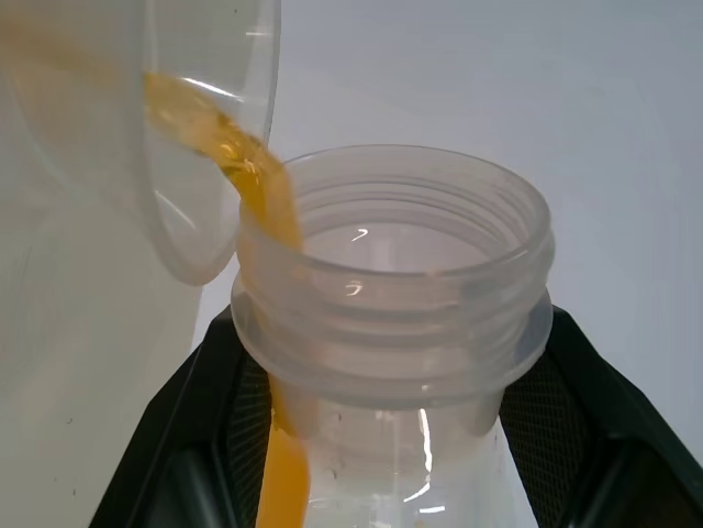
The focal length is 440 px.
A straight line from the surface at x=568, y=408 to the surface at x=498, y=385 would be 11 mm long.
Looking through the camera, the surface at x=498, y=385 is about 71 mm away.
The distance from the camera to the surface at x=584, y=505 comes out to 63 mm.
